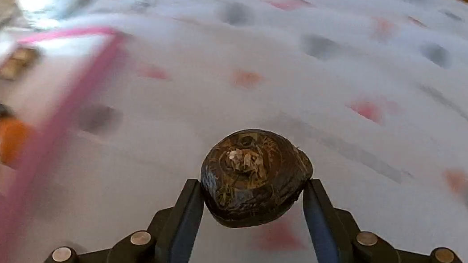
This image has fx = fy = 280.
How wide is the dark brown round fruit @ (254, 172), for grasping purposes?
Approximately 4.0cm
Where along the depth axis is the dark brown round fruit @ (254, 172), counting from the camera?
Approximately 10.4cm
